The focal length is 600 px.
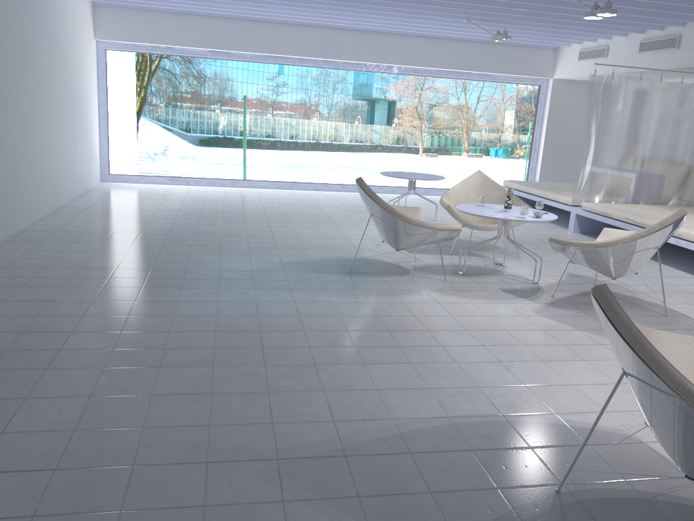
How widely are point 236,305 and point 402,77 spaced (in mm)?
8280

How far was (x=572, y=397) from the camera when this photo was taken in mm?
2840

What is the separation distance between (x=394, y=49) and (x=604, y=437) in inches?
306

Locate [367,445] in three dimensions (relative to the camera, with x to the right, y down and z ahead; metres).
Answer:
(0.08, 0.71, 2.31)

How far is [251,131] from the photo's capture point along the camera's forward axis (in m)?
10.8

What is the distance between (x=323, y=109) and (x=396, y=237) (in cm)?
685

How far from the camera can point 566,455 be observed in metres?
2.34

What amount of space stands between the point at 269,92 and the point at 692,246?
7492 millimetres

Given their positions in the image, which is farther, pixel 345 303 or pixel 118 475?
pixel 345 303

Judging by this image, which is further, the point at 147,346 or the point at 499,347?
the point at 499,347

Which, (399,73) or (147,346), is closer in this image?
(147,346)

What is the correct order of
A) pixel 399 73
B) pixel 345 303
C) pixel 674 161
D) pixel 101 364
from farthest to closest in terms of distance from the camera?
pixel 399 73, pixel 674 161, pixel 345 303, pixel 101 364

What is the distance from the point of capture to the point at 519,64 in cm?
959

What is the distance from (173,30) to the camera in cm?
853

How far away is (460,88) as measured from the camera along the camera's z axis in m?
11.3

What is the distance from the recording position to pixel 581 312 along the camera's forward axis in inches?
164

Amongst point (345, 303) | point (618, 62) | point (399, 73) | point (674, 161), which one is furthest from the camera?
point (399, 73)

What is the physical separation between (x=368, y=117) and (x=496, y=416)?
9.14m

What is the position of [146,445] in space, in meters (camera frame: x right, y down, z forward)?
(-0.74, 0.68, 2.21)

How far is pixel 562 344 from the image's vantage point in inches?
139

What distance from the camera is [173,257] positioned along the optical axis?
4905 millimetres

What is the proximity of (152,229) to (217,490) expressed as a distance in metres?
4.33

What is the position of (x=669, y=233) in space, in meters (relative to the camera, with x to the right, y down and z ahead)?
(2.22, -0.18, 4.14)
